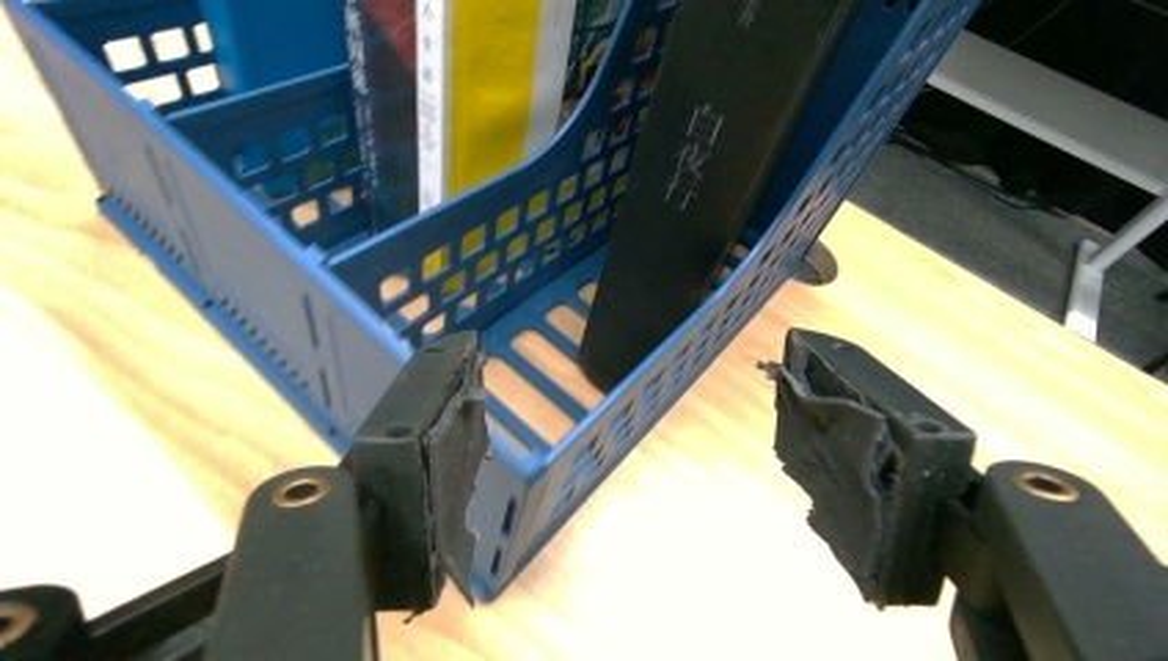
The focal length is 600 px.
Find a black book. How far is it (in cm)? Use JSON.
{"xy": [753, 48], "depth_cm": 14.8}
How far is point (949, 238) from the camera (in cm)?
172.7
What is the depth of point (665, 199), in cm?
18.9
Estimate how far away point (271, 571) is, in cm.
5.4
